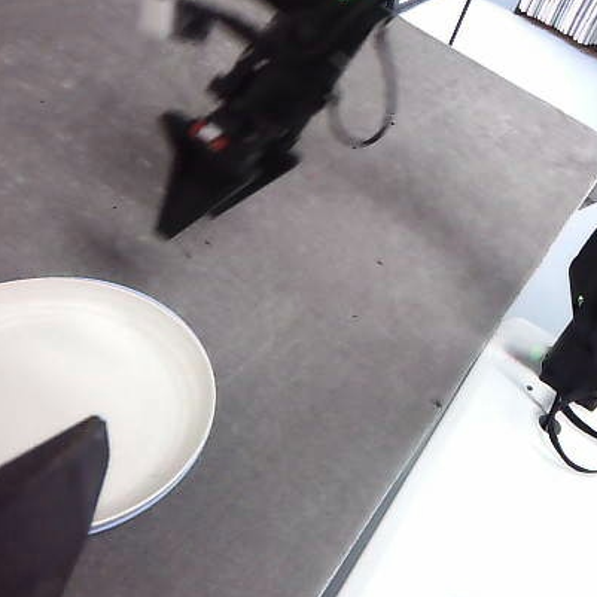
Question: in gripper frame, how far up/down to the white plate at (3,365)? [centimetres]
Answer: Down: 15.6 cm.

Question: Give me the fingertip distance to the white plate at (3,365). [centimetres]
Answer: 42.8 cm.

